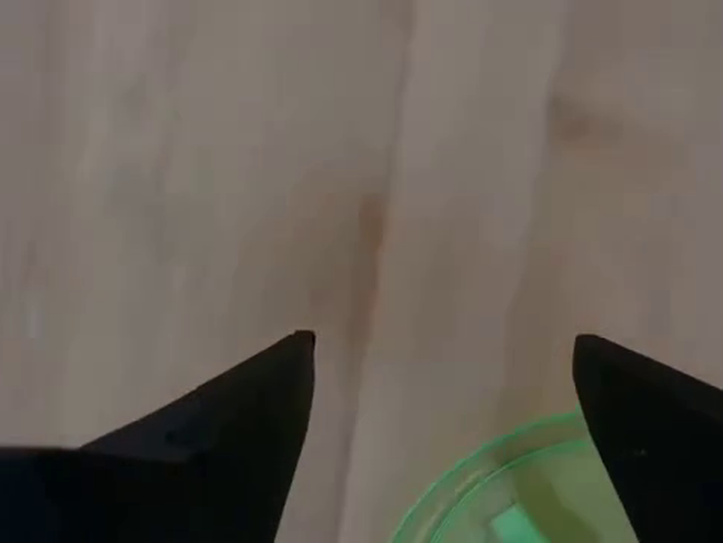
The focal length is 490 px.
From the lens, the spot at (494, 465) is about 15.8 cm away.
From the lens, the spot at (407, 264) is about 15.1 cm away.
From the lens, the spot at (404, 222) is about 15.0 cm away.
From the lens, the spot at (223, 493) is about 6.5 cm away.
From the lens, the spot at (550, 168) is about 14.7 cm away.
